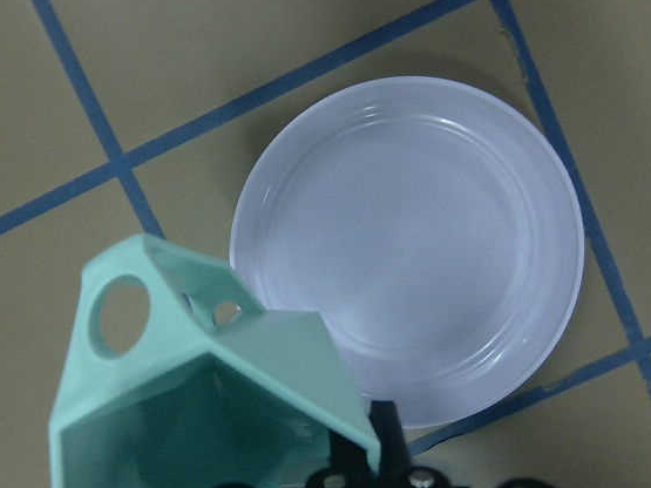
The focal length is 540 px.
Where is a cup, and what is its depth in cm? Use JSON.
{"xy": [205, 407], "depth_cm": 22.0}
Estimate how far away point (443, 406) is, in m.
0.327
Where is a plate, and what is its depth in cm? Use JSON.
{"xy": [434, 275], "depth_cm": 33.2}
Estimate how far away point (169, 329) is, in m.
0.143
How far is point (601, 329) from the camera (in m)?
0.338
